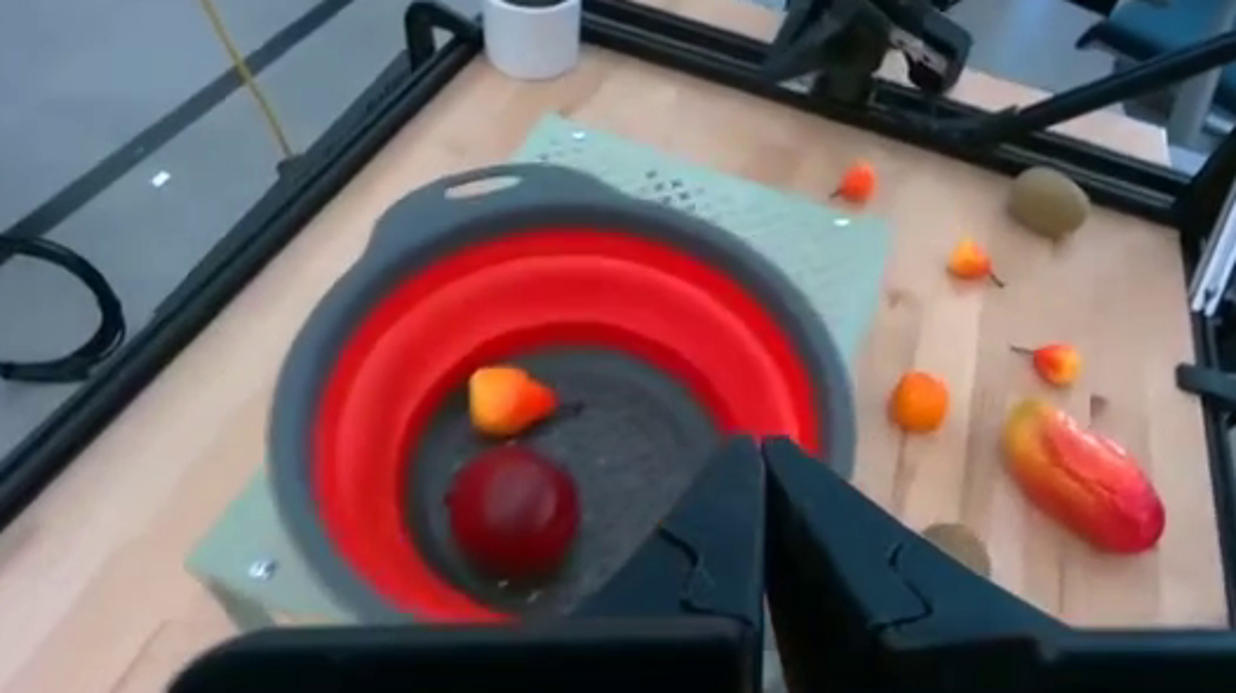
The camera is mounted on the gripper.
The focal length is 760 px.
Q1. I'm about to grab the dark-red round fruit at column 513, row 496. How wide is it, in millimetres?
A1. about 48mm

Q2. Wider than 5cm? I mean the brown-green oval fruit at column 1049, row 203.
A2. yep

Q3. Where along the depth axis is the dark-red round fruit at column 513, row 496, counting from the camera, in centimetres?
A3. about 27.4cm

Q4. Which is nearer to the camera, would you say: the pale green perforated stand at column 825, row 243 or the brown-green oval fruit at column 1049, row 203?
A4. the pale green perforated stand

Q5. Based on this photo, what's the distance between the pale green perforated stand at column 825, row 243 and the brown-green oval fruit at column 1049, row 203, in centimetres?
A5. about 36.2cm

